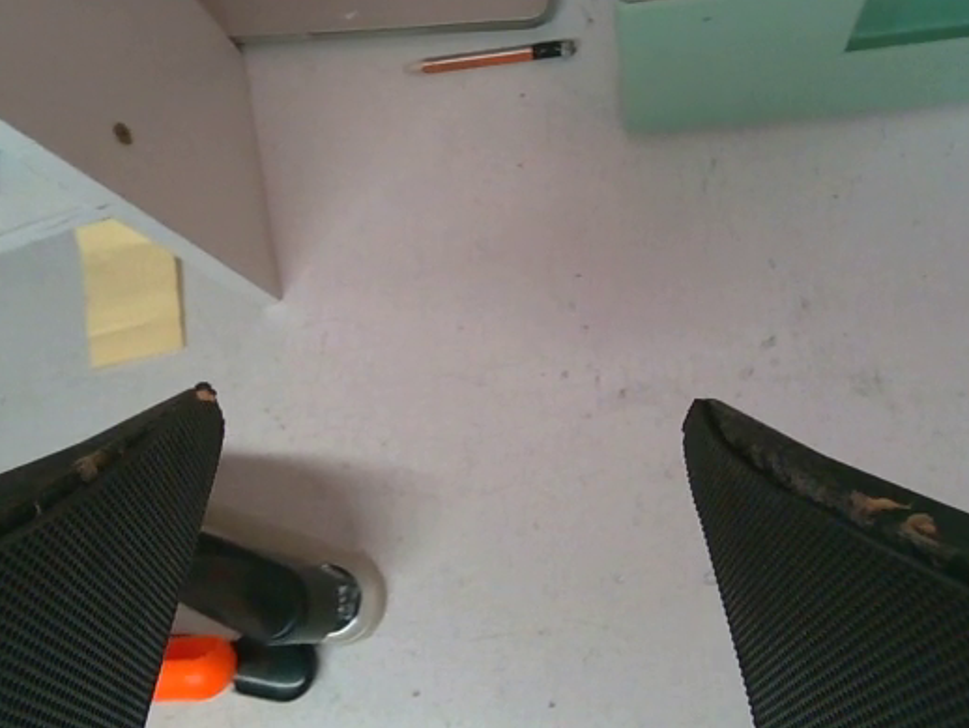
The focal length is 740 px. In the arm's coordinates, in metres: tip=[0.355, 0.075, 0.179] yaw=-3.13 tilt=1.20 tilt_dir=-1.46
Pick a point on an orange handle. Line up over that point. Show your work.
Orange handle: pixel (197, 670)
Spot straight below the gripper: (554, 489)
Gap right in the image ≈ -0.134 m
Gap up in the image ≈ -0.071 m
Image right, in the arm's axes = (cos(yaw), sin(yaw)) = (cos(-3.13), sin(-3.13)) = (-1.000, -0.012)
Image up, in the arm's axes = (-sin(yaw), cos(yaw)) = (0.012, -1.000)
Move = gap right × image right + gap up × image up = -0.134 × (-1.000, -0.012) + (-0.071) × (0.012, -1.000) = (0.133, 0.073) m
Goal = tip + move = (0.355, 0.075) + (0.133, 0.073) = (0.488, 0.148) m
Distance to move = √(0.133² + 0.073²) = 0.152 m
Already lined up (within 0.02 m)? 0.152 ≥ 0.02, so no
